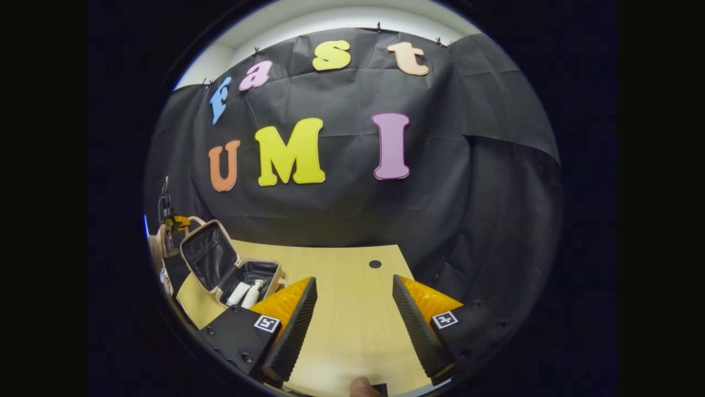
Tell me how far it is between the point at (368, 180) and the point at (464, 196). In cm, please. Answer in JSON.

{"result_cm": 53.3}

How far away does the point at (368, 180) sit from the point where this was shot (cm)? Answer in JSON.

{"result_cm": 77.4}

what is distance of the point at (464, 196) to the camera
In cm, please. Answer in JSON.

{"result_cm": 82.7}

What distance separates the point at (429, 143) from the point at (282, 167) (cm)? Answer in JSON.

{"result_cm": 69.3}

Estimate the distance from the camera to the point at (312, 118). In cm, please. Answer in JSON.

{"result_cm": 67.4}

